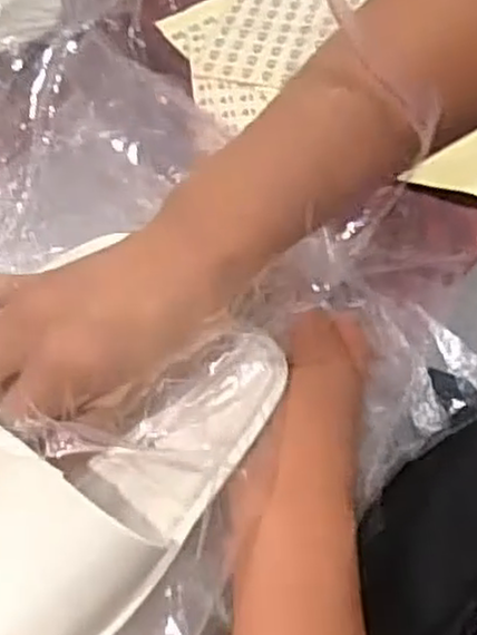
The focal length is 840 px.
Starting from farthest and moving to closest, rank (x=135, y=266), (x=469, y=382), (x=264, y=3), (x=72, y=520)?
1. (x=264, y=3)
2. (x=469, y=382)
3. (x=135, y=266)
4. (x=72, y=520)

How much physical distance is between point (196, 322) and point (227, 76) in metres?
0.301

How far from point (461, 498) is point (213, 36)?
37.2 centimetres

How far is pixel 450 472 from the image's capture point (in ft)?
1.819

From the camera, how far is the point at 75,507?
315 mm

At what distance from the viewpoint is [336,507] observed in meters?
0.370

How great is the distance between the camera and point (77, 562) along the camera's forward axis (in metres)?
0.311

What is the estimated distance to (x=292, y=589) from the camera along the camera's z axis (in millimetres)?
349

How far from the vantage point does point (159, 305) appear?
34.7cm

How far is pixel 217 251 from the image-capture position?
0.355 meters

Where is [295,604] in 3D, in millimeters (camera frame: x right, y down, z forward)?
(24, 120, 346)

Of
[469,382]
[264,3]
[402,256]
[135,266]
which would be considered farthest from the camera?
[264,3]

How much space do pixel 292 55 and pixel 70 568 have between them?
16.71 inches

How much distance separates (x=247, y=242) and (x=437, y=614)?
0.940 feet

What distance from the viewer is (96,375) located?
33.9 centimetres

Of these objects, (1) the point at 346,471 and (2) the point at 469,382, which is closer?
(1) the point at 346,471

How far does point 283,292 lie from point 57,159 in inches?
7.44

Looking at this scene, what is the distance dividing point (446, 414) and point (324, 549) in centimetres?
11.5

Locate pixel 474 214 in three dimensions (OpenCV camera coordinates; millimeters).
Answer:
(144, -63, 522)

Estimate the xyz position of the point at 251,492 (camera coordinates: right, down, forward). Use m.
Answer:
(0.006, 0.078, 0.370)

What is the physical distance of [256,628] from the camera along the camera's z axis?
340 millimetres

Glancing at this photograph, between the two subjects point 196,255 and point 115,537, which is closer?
point 115,537
